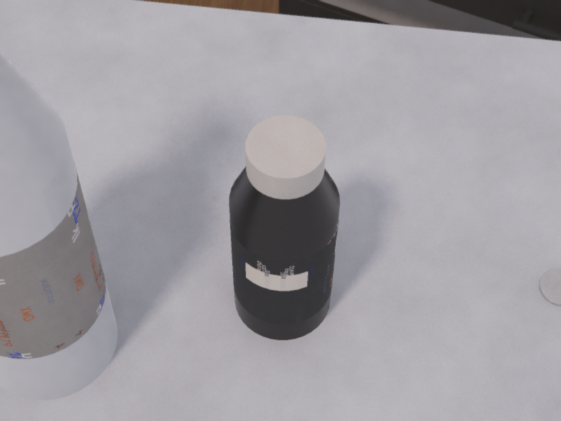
Operator: What is the depth value of pixel (534, 17)?
Robot: Around 1140 mm.
Operator: Estimate how far the bottle located at (283, 229) lies from pixel (534, 17) in the physical scene.
Robot: About 846 mm.
Operator: Q: distance between pixel (222, 226) and pixel (111, 291)?
Robot: Just about 62 mm.
